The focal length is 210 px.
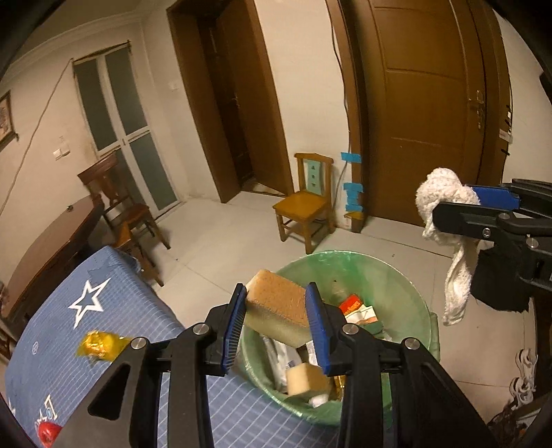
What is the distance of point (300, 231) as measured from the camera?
55.84 inches

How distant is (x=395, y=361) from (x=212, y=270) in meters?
1.368

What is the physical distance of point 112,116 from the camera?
52.74 inches

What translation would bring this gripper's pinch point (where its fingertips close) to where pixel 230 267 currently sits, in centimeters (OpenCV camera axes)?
(-28.6, 17.5, 119.2)

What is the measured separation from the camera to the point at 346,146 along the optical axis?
3.376ft

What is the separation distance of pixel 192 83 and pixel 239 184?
3.864ft

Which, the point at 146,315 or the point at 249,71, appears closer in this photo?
the point at 146,315

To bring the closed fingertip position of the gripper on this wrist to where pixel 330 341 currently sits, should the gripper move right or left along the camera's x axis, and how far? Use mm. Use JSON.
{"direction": "right", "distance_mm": 21}

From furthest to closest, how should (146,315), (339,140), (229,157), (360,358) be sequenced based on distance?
(229,157) > (339,140) > (146,315) > (360,358)

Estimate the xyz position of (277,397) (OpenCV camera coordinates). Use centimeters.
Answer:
(0.1, 16.4, 16.7)

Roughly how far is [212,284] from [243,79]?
1642mm

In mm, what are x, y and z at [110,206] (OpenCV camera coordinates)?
(-1450, -247, 1438)

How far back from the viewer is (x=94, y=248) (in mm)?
1182

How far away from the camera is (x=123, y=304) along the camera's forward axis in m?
0.292

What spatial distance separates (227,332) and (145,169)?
7.651 ft

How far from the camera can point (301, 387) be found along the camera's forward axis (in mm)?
198

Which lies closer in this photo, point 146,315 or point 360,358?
point 360,358

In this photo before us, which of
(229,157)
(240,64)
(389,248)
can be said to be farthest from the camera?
(229,157)

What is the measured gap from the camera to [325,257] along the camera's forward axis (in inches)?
12.37

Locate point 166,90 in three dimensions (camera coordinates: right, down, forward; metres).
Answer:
(-1.039, -1.371, 1.468)

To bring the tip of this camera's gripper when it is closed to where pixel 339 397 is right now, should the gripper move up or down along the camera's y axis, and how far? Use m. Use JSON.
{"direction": "down", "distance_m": 0.177}

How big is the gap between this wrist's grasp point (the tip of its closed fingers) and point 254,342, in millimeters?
150

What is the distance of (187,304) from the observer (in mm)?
1145

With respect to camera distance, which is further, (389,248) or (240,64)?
(240,64)

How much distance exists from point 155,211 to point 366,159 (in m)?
2.112

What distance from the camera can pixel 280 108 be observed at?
1089 millimetres

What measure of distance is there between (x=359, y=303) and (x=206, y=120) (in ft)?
6.052
